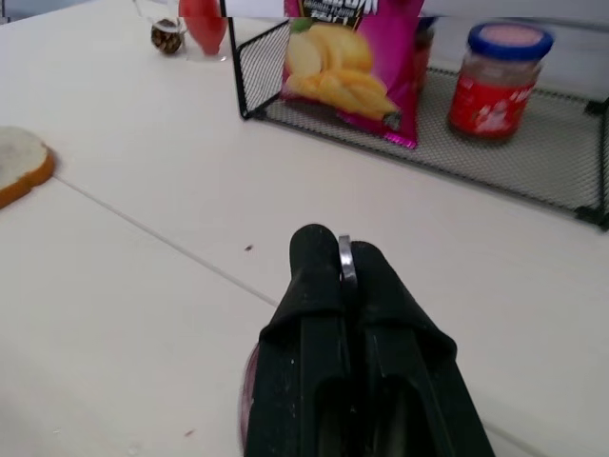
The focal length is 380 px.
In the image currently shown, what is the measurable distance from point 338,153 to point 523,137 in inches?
6.44

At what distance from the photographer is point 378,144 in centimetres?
31.6

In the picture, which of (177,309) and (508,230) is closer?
(177,309)

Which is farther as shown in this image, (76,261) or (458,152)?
(458,152)

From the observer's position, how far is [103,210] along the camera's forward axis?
262 millimetres

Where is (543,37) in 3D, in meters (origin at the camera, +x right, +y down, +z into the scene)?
(0.173, -0.138, 0.267)

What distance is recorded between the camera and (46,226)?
0.25 metres

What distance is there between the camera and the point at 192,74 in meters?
0.42

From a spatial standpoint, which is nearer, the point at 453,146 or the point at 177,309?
the point at 177,309

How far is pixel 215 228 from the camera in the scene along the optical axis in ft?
0.82

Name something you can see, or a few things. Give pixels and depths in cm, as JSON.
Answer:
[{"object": "spoon", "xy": [347, 260], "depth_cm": 8.4}]

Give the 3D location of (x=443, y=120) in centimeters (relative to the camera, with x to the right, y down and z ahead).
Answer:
(13.1, -10.1, 34.4)

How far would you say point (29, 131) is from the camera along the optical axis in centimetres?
33.7

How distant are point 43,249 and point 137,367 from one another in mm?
114

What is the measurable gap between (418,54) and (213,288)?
0.876 ft

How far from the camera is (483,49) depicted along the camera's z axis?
0.27 meters

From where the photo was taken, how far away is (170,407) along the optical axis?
0.17 metres

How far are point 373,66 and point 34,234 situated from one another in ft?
0.84
